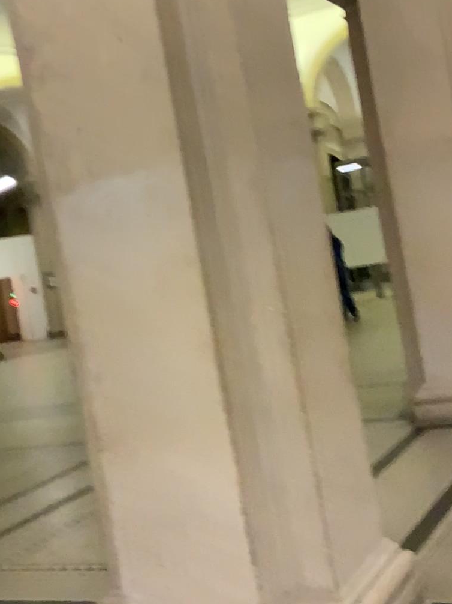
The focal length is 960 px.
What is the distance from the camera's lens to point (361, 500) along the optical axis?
3.36 metres

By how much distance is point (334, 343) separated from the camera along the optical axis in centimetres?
344

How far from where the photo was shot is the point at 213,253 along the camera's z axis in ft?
10.5

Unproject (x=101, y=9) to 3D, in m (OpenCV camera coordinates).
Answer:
(-0.42, -0.98, 3.16)

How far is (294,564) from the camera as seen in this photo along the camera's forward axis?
318 cm

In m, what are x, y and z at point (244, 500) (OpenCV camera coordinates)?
(0.06, 0.64, 3.14)

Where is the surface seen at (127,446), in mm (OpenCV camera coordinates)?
(-336, 493, 3292)

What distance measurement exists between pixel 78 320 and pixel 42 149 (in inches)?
24.7

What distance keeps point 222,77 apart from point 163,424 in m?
1.17

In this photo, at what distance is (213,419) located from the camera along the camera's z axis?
10.3ft

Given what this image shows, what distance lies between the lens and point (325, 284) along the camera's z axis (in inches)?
137

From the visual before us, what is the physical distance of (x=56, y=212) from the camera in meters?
3.44

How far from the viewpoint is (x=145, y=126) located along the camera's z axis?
3.11 metres

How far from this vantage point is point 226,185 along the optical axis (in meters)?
3.19
